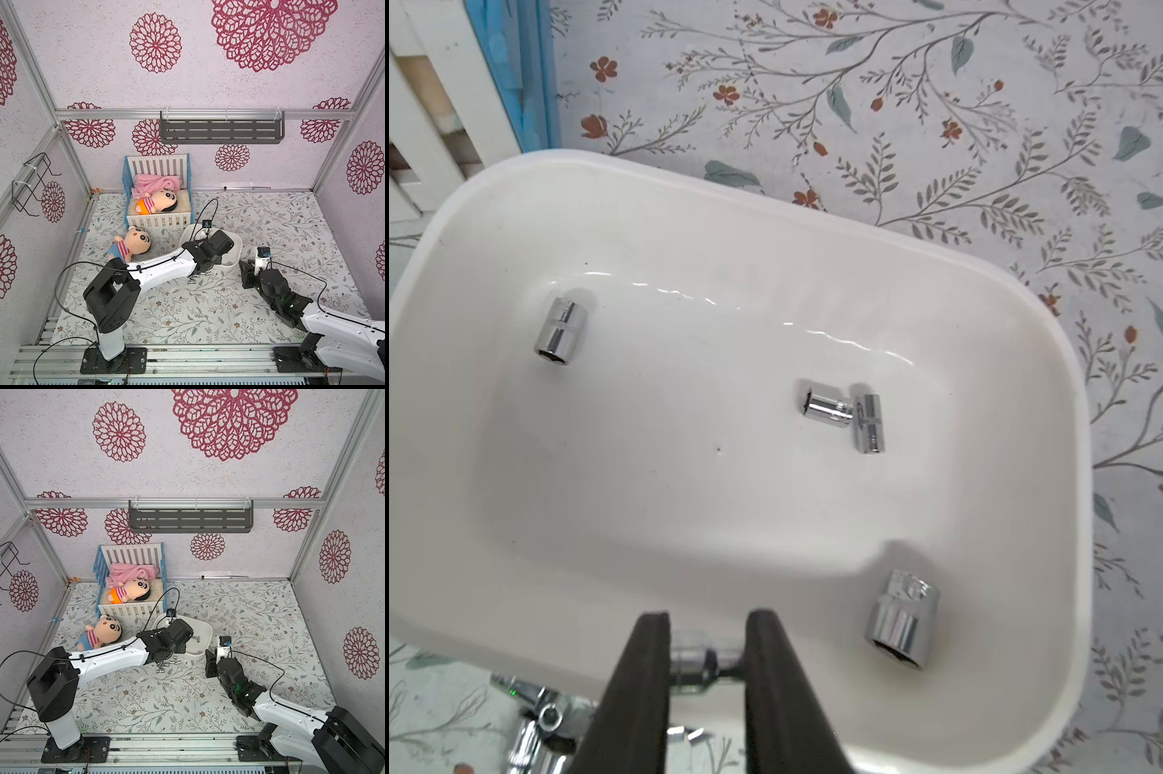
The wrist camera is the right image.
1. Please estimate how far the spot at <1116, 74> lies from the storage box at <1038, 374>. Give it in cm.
roughly 24.1 cm
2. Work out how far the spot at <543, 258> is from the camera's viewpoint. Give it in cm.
That's 19.1 cm.
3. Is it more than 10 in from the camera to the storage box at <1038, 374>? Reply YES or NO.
NO.
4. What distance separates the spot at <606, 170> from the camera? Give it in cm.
Roughly 16.2 cm.
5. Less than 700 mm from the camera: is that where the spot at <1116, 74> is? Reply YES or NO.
YES.
